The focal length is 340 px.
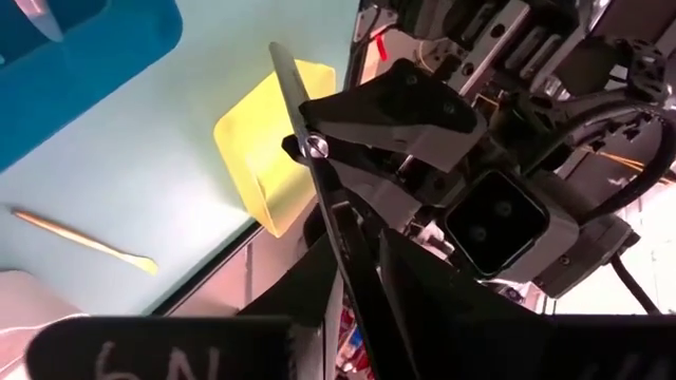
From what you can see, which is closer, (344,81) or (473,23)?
(473,23)

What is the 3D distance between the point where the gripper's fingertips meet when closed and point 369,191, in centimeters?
5.8

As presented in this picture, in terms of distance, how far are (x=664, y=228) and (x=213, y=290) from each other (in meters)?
4.057

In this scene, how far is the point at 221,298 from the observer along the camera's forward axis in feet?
8.596

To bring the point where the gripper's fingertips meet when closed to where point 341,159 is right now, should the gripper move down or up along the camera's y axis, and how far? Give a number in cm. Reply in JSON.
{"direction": "up", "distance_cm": 3.0}

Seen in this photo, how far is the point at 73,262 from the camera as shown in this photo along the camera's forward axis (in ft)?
1.128

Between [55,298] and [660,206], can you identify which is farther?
[660,206]

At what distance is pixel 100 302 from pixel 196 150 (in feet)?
0.699

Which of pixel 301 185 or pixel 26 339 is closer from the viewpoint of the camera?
pixel 26 339

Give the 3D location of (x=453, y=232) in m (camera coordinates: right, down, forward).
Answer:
(0.062, 0.024, 0.182)

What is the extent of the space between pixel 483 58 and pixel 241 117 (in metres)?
0.325

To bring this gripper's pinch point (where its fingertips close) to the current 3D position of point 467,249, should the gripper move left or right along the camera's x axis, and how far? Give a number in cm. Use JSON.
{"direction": "right", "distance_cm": 5.7}

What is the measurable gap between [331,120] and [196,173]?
0.349 meters

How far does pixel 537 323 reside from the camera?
0.041 m

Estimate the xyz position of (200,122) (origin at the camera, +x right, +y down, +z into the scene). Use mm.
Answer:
(-158, -75, 400)

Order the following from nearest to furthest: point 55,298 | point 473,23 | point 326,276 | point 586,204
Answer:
point 326,276 → point 473,23 → point 586,204 → point 55,298

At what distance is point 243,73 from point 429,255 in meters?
0.393

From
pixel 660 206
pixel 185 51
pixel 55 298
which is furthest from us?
pixel 660 206

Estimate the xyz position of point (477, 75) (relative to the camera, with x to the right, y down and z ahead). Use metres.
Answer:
(0.068, -0.054, 0.164)

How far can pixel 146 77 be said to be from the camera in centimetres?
31.3

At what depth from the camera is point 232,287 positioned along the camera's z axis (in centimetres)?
269.5

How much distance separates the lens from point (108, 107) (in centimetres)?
29.6

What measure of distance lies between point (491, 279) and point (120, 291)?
1.432ft

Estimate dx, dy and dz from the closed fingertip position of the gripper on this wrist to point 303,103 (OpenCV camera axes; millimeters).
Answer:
(-23, -52, 29)

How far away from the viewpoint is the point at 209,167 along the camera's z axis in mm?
452

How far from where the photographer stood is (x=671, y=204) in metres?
3.316

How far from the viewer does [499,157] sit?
181 mm
